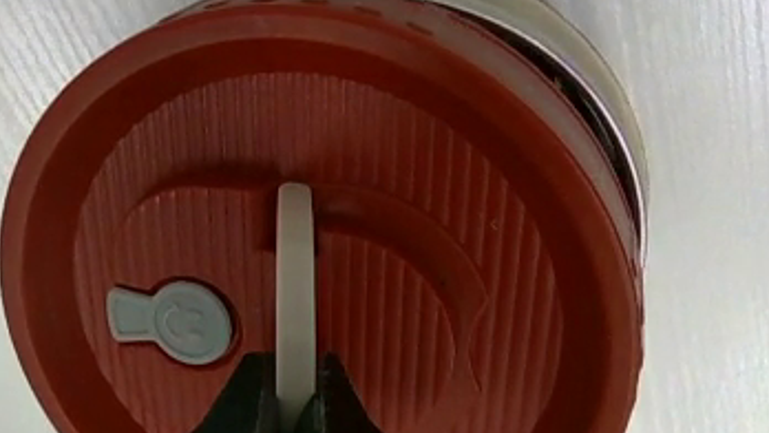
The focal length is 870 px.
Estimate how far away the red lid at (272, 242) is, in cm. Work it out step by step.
Physical size ≈ 10.8 cm
Edge pixels: (4, 207), (640, 290)
Apparent size = √((640 - 4)² + (290 - 207)²) = 641 px
Depth = focal length × physical size / apparent size = 870 × 10.8 / 641 = 14.7 cm
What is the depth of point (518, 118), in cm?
13.0
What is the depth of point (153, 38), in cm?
13.4
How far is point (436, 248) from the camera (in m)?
0.141
